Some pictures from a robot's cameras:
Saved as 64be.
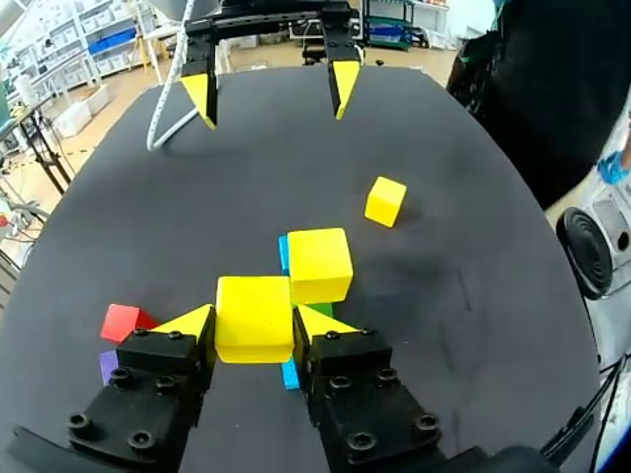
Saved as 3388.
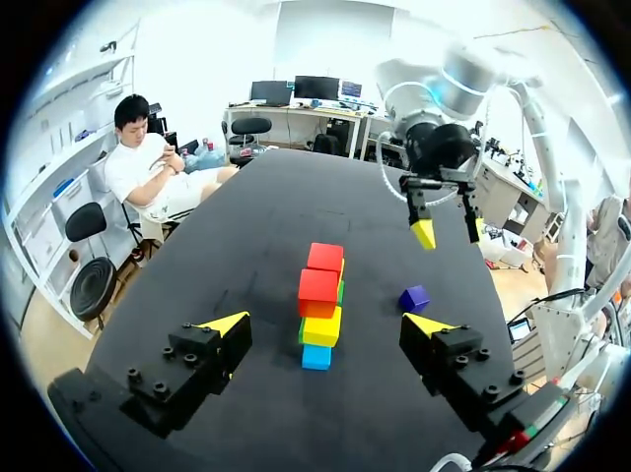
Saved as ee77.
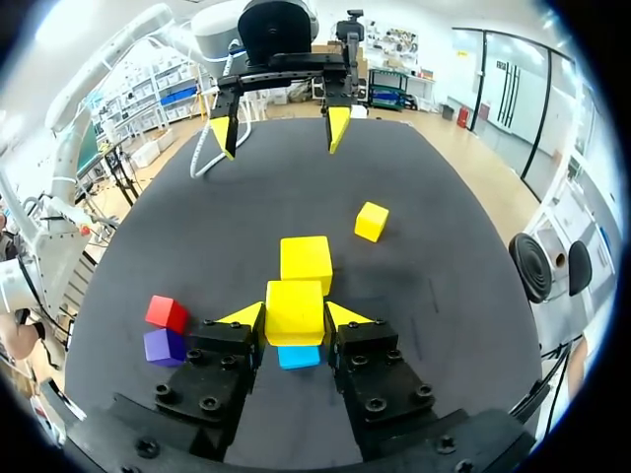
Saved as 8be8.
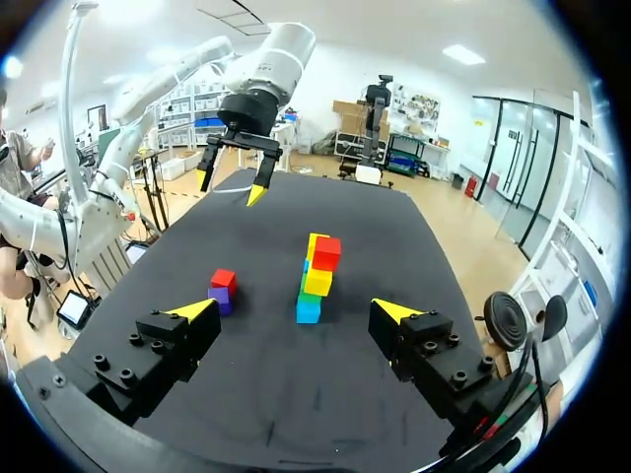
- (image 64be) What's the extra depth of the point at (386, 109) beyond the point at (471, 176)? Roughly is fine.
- Something like 93 millimeters.
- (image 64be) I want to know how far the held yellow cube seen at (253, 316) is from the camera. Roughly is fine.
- Approximately 99 millimeters.
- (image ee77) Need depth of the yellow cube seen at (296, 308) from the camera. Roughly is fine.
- Approximately 98 millimeters.
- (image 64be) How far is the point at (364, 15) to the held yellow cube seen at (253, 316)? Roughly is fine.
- ~4152 millimeters
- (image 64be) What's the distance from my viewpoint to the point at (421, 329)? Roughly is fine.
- The depth is 203 millimeters.
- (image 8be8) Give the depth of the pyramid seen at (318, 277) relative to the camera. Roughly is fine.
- Its depth is about 242 millimeters.
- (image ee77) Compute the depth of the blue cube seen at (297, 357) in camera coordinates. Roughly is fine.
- 134 millimeters from the camera.
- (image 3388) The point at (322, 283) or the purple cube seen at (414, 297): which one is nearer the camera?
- The point at (322, 283) sits closer.
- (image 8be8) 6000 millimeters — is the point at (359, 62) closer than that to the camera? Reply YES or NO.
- YES
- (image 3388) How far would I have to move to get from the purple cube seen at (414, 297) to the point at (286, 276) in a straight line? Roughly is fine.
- ~190 millimeters
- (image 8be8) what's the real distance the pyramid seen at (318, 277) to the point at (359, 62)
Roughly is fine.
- Estimated: 4619 millimeters.
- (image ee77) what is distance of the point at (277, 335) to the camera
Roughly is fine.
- 90 millimeters or so.
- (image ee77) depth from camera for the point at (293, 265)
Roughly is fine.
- Maybe 122 millimeters.
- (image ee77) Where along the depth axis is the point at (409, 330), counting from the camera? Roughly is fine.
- Estimated at 164 millimeters.
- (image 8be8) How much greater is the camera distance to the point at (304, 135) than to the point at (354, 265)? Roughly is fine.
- Around 3656 millimeters deeper.
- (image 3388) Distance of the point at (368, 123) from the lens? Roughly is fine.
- Its depth is about 2224 millimeters.
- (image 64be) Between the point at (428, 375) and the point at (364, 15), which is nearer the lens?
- That would be the point at (428, 375).
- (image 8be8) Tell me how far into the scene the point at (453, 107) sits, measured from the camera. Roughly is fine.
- Estimated at 3172 millimeters.
